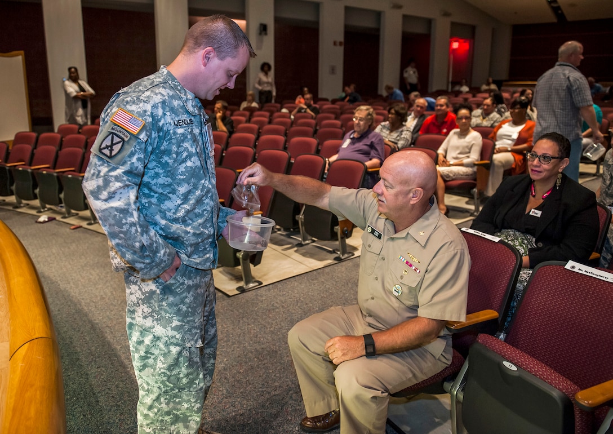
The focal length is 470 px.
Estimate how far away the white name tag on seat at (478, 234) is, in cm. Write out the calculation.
Opposite edges: (461, 228), (499, 240)
Actual size ≈ 16.6 cm
Apparent size = √((499 − 461)² + (240 − 228)²) = 40 px
Distance from the camera = focal length × actual size ÷ apparent size = 470 × 16.6 ÷ 40 = 195.1 cm
